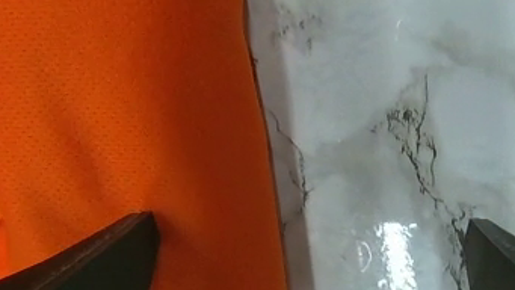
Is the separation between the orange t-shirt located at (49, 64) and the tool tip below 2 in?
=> No
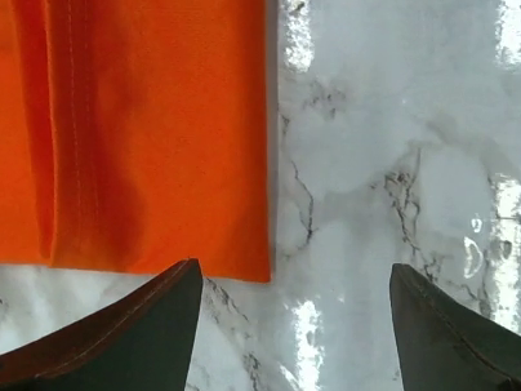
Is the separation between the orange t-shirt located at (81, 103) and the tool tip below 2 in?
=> No
